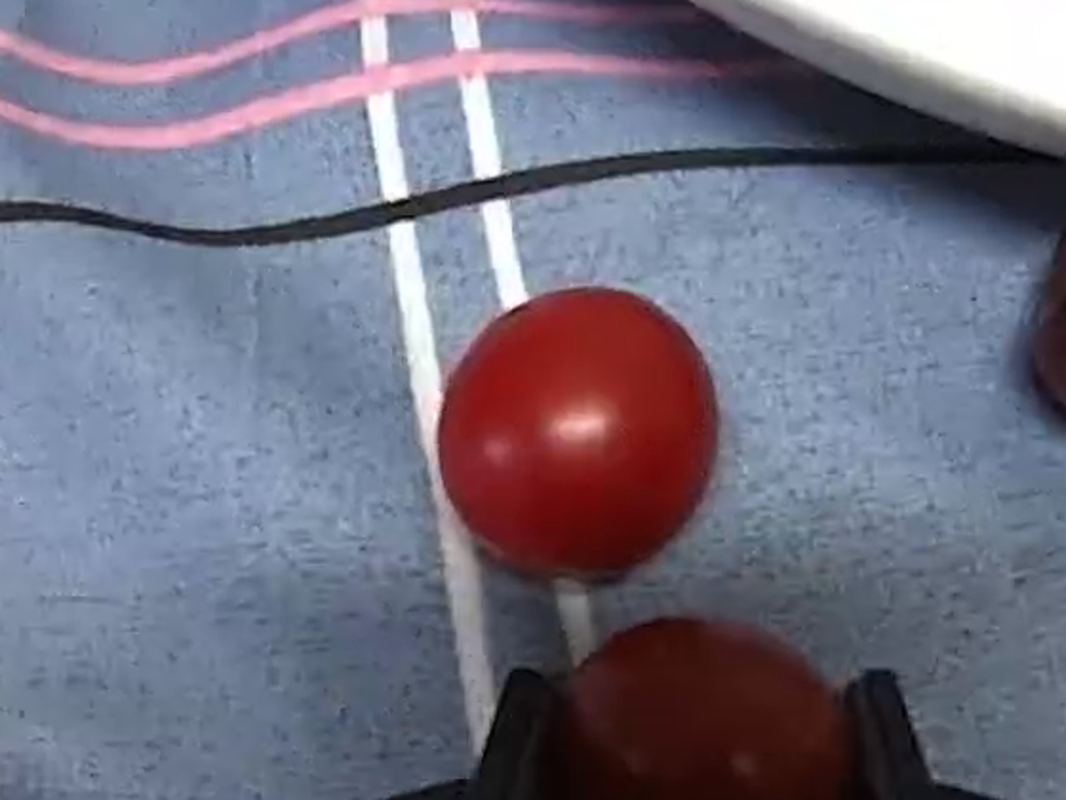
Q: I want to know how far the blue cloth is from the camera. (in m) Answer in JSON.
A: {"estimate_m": 0.126}
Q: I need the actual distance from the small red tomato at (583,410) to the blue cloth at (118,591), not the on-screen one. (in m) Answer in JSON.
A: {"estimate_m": 0.061}
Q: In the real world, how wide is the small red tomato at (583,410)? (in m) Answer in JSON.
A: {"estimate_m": 0.030}
